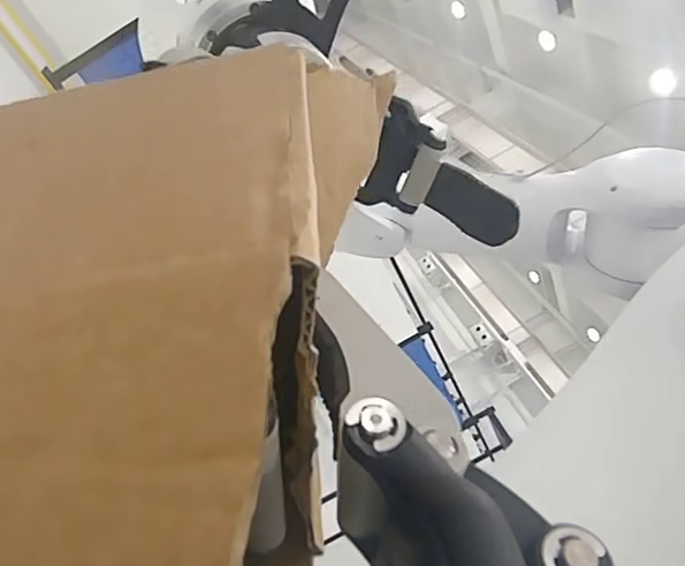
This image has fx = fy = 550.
Can you see whether pixel (666, 104) or pixel (385, 16) is farther from the camera? Answer in JSON.
Answer: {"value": "pixel (385, 16)"}
Okay, how far behind pixel (106, 310) does pixel (242, 5) sit, in centimetres? Answer in JSON.
Answer: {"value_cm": 21}
Does pixel (86, 8) or pixel (81, 322) sit farther from the camera? Answer in JSON.
Answer: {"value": "pixel (86, 8)"}
